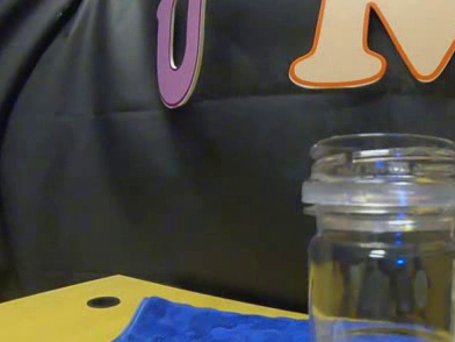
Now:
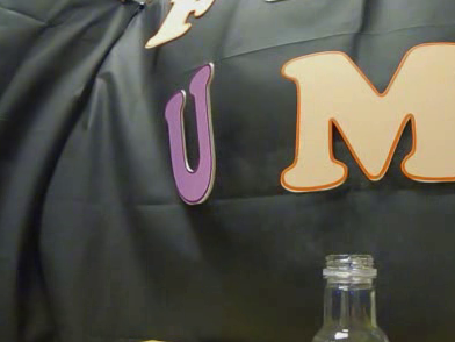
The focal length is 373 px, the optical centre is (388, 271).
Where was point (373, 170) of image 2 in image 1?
[423, 68]
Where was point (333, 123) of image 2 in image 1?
[372, 9]
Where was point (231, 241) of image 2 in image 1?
[218, 152]
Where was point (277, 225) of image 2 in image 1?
[279, 132]
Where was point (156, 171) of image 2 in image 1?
[137, 74]
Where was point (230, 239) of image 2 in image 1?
[217, 149]
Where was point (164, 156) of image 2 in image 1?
[149, 57]
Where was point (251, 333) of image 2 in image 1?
[232, 276]
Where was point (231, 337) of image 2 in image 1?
[212, 276]
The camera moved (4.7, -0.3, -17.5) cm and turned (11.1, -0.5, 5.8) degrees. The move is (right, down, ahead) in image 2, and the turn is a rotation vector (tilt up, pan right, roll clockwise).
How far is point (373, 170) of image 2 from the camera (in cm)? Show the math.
In image 1: (423, 68)
Lens distortion: too large to triangulate
Depth by eye ≈ 59.8 cm
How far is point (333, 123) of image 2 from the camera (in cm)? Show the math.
In image 1: (372, 9)
Lens distortion: too large to triangulate
Depth by eye ≈ 60.9 cm
